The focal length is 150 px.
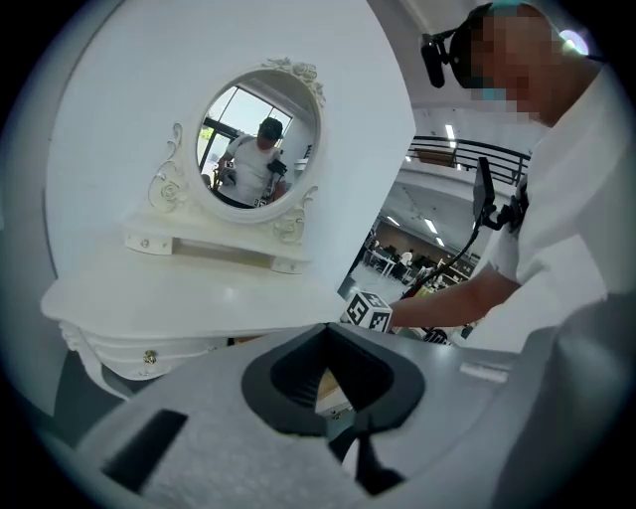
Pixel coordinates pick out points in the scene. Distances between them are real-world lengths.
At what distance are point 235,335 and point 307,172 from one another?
2.182 feet

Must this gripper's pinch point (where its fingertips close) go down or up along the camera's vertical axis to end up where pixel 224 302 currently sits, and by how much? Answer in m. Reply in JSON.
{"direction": "down", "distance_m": 0.082}

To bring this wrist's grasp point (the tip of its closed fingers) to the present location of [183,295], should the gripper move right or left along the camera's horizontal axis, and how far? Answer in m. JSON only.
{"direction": "left", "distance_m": 0.361}

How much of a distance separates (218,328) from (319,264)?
713mm

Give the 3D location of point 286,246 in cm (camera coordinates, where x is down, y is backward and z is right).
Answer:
(-3.4, -71.4, -16.5)

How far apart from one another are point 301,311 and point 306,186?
1.738 ft

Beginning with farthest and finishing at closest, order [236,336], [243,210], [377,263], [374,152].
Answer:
[377,263] > [374,152] > [243,210] > [236,336]

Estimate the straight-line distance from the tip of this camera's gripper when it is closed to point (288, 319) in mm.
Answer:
358

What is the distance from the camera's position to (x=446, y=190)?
205.9cm

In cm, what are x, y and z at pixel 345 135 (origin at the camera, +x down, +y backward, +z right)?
(-58.1, -62.5, 12.1)

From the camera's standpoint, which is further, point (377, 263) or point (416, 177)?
point (377, 263)

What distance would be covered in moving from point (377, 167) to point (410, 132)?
19.77 inches

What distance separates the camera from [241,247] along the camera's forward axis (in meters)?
0.508

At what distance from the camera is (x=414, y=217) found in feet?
13.863

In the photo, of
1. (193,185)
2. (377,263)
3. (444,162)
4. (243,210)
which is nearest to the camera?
(193,185)

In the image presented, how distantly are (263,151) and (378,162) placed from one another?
68.5cm

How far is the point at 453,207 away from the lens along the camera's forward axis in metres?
2.614

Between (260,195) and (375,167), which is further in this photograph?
(375,167)

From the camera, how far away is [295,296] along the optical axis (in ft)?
1.784

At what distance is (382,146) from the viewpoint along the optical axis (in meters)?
0.781

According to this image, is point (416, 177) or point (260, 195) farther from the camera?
point (416, 177)

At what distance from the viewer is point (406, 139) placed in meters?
0.869

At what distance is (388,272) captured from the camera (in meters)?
5.379

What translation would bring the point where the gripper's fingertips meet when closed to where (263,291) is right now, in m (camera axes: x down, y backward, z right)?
(0.078, -0.371, -0.201)

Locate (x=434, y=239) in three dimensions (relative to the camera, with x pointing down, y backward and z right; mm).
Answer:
(-502, -4605, 4071)

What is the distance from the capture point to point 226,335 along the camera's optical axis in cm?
28.7

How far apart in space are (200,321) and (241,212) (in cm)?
43.2
